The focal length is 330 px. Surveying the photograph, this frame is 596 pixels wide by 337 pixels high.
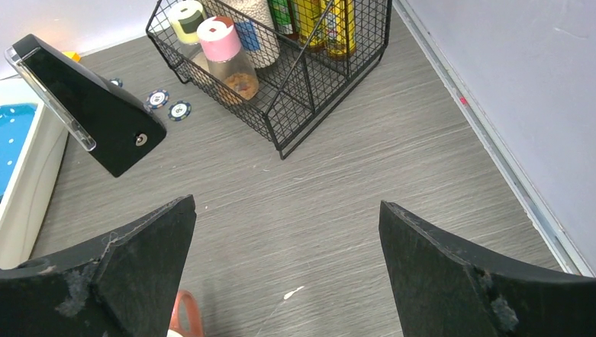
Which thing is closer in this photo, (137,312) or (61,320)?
(61,320)

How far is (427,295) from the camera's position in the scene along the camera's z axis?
3.81 inches

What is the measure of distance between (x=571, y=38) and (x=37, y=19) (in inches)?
32.47

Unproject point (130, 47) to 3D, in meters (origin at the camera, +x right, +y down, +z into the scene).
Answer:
(-0.331, -0.239, 0.643)

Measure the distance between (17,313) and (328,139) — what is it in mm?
429

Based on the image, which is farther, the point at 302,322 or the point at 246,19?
the point at 246,19

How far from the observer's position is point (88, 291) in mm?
73

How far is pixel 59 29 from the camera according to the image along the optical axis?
63.5cm

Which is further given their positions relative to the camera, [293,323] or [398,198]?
[398,198]

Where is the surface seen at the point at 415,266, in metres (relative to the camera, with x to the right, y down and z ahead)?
(0.037, 0.031, 0.105)

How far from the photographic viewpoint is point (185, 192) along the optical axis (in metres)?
0.47

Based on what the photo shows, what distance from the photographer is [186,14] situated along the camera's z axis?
0.42 m

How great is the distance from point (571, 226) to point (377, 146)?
230mm

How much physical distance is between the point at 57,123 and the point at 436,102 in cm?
58.5

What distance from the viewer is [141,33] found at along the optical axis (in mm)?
658

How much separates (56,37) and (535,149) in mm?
843

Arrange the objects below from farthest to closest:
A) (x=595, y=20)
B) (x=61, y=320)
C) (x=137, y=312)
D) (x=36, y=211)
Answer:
(x=36, y=211) → (x=595, y=20) → (x=137, y=312) → (x=61, y=320)

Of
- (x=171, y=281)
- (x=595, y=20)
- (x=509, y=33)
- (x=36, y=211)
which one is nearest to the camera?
(x=171, y=281)

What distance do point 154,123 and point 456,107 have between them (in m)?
0.44

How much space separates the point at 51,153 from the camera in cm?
50.0

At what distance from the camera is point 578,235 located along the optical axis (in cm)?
35.6

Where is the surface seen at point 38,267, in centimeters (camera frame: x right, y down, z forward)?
(-5.6, 2.2, 7.0)

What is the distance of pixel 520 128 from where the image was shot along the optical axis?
41.4 cm
